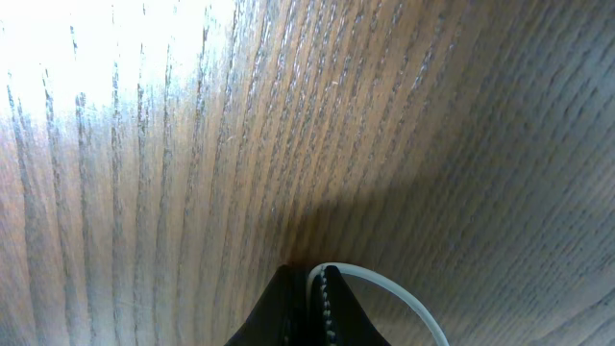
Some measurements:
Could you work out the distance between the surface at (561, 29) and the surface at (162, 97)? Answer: 88 mm.
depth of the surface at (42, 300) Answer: 99 mm.
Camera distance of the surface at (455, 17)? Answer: 64 mm.
